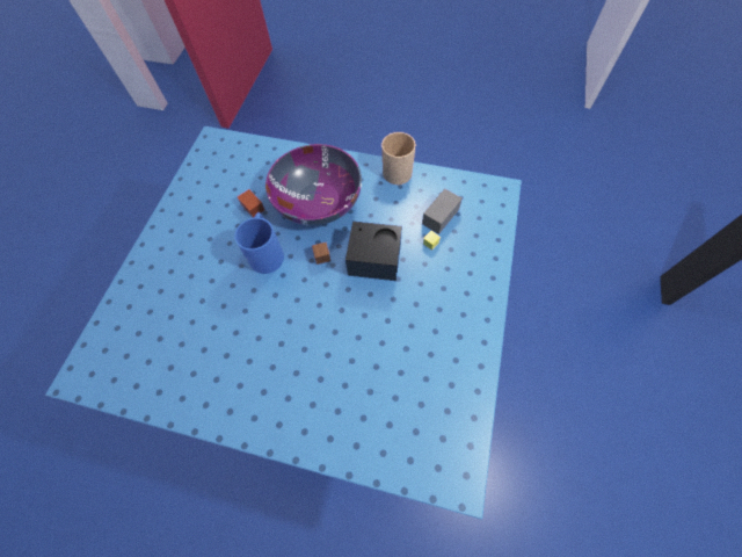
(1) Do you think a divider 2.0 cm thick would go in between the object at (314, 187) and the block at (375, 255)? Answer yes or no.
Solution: yes
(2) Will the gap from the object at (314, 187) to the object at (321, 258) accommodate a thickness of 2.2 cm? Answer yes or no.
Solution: yes
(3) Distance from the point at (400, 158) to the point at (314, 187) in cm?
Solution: roughly 23.8 cm
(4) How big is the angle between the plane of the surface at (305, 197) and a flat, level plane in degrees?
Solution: roughly 0 deg
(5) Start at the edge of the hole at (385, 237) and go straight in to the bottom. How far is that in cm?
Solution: roughly 1.2 cm
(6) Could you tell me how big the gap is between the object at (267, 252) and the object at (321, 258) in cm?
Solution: roughly 7.1 cm
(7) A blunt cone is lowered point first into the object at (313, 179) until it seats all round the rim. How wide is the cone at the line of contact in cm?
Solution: roughly 22.0 cm
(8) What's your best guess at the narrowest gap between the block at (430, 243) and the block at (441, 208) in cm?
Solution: roughly 1.8 cm
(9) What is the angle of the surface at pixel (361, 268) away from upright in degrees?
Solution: roughly 0 deg
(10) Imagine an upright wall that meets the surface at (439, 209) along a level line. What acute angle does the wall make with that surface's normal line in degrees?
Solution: roughly 0 deg
